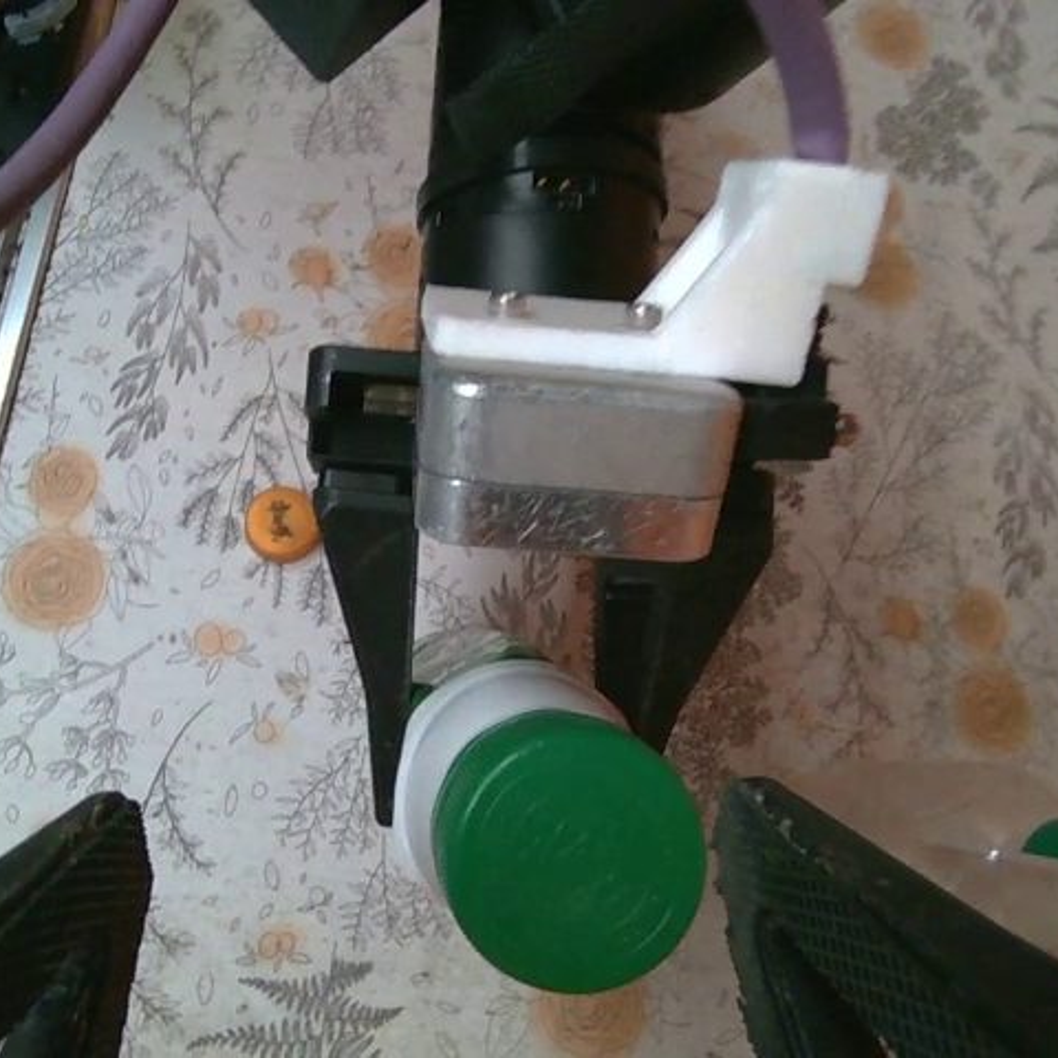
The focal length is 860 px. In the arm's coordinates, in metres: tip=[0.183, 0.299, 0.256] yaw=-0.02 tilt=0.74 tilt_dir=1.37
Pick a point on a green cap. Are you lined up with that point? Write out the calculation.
Green cap: pixel (567, 827)
Going straight down, the gripper lands at: (324, 782)
Offset right in the image: about 0.023 m
Offset up in the image: about -0.004 m
Image right, in the arm's axes = (cos(yaw), sin(yaw)) = (cos(-0.02), sin(-0.02)) = (1.000, -0.020)
Image up, in the arm's axes = (-sin(yaw), cos(yaw)) = (0.020, 1.000)
Move = offset right * image right + offset up * image up = 0.023 * (1.000, -0.020) + (-0.004) * (0.020, 1.000) = (0.023, -0.004) m
Target = tip + move = (0.183, 0.299) + (0.023, -0.004) = (0.206, 0.295) m
Distance to move = sqrt(0.023^2 + (-0.004)^2) = 0.023 m
Lined up (within 0.02 m)? 0.023 >= 0.02, so no
